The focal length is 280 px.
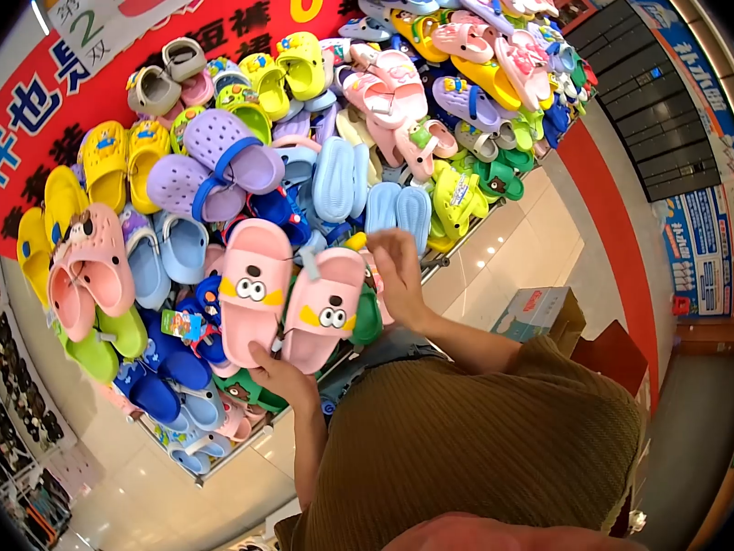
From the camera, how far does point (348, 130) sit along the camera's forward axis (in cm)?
63.1

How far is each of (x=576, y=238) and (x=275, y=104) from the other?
8.936ft

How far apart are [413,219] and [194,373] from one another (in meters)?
0.57

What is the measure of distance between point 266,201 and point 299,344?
9.89 inches

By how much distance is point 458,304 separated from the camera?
6.001 ft

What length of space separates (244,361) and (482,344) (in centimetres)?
35.5

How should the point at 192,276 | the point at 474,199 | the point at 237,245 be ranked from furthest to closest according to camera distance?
1. the point at 474,199
2. the point at 192,276
3. the point at 237,245

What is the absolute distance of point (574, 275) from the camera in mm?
2078

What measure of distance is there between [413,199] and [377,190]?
0.326ft

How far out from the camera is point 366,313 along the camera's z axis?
546 mm

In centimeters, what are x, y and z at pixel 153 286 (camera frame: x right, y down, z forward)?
(-34.6, 1.8, 36.1)

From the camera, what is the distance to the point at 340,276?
0.39 m

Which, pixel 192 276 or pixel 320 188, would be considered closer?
pixel 192 276

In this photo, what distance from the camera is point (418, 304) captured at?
0.39 meters

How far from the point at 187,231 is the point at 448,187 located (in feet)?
1.84

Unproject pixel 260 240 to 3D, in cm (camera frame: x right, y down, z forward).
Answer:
(-14.3, -4.7, 36.1)

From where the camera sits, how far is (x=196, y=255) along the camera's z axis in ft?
1.40

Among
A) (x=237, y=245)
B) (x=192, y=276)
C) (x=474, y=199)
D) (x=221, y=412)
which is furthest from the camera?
(x=474, y=199)

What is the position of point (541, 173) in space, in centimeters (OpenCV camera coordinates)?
(144.4, -84.5, 190.6)

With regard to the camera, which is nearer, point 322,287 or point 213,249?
point 322,287

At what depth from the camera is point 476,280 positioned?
193.4 cm

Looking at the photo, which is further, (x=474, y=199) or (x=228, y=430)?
(x=474, y=199)

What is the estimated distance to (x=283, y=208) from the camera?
0.47m
